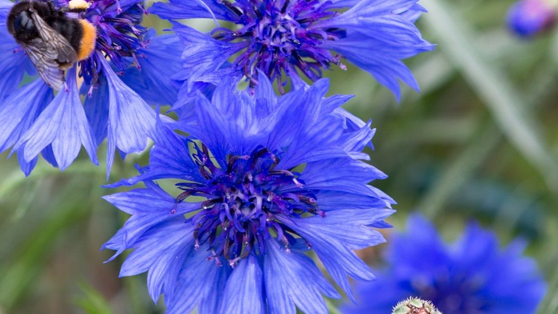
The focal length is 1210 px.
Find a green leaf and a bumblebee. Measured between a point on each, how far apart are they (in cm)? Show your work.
Green leaf: pixel (490, 86), depth ≈ 22.8 cm
Bumblebee: pixel (51, 36), depth ≈ 17.1 cm
Difference across the image ≈ 7.7 cm
Depth difference = 22.8 - 17.1 = 5.7 cm
Straight-line distance = √(difference across the image² + depth difference²) = √(7.7² + 5.7²) = 9.6 cm
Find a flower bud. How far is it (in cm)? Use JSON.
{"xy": [542, 6], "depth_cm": 25.0}
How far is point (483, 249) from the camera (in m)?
0.23
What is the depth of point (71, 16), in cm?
17.6
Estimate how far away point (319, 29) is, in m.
0.18
